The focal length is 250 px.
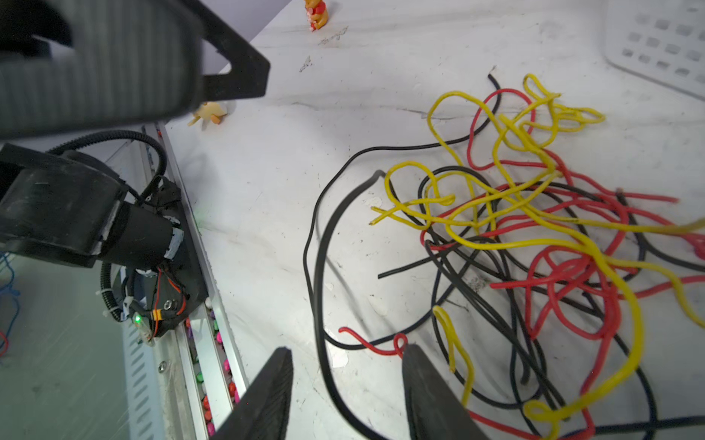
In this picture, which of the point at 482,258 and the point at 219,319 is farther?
the point at 219,319

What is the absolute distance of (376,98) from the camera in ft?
0.916

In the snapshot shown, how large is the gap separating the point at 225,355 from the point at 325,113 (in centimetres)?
26.2

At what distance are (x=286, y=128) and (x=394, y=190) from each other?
0.564ft

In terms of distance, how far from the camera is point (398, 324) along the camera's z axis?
18.9cm

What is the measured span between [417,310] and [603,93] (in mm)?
208

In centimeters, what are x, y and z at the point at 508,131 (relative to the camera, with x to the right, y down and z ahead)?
(12.7, -6.8, 21.1)

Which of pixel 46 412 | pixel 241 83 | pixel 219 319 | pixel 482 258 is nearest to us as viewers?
pixel 241 83

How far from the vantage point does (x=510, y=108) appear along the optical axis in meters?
0.218

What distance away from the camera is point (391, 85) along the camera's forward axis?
278 millimetres

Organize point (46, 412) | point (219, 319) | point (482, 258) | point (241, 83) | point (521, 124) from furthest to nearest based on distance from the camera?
1. point (46, 412)
2. point (219, 319)
3. point (521, 124)
4. point (482, 258)
5. point (241, 83)

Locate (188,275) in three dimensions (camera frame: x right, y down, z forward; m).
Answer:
(-0.180, 0.056, 0.273)

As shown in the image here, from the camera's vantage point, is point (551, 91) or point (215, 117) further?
point (215, 117)

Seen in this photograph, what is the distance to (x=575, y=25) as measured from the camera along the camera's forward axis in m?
0.225

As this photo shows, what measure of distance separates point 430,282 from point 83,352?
0.414m

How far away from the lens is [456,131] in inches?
9.03

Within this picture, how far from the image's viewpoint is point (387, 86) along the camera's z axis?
0.280 metres

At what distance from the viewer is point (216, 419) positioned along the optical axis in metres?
0.215

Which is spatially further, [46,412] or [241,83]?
[46,412]

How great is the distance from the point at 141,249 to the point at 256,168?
14.4cm

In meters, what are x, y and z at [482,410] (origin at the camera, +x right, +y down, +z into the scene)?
(0.077, 0.106, 0.156)

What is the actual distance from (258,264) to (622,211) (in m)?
0.282

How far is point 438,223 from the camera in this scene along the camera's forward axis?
199 millimetres
